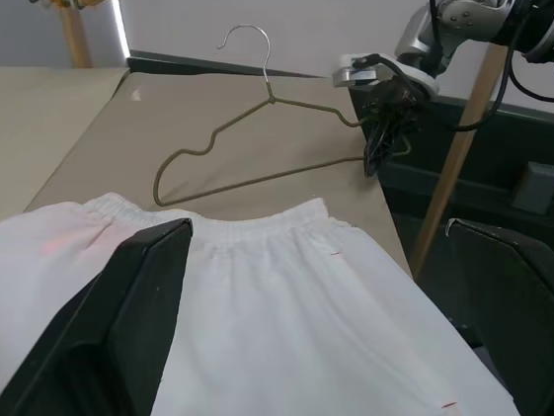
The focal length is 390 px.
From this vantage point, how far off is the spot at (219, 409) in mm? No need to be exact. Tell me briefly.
It's roughly 249 millimeters from the lens.
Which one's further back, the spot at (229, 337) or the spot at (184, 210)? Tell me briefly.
The spot at (184, 210) is the farther one.
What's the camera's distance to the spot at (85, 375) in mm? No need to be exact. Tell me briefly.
Estimated at 61 millimeters.
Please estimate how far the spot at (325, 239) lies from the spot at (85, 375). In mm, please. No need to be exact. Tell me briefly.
Looks like 297 millimeters.
